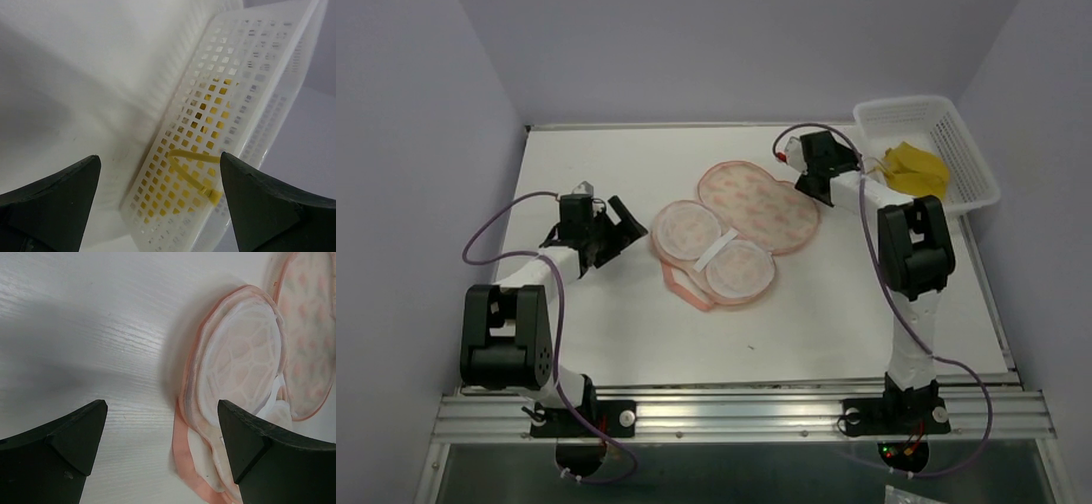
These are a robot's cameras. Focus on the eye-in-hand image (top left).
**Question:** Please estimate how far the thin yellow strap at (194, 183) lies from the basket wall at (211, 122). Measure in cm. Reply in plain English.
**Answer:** Measured in 3D, the distance from the thin yellow strap at (194, 183) to the basket wall at (211, 122) is 6.2 cm.

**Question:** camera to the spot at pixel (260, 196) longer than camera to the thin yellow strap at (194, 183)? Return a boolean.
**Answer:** False

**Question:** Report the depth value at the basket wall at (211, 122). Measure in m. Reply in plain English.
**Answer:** The range from the camera to the basket wall at (211, 122) is 0.220 m.

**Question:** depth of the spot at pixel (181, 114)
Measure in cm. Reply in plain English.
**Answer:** The spot at pixel (181, 114) sits 25.1 cm from the camera.

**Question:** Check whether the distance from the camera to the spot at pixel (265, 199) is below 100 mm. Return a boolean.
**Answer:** True

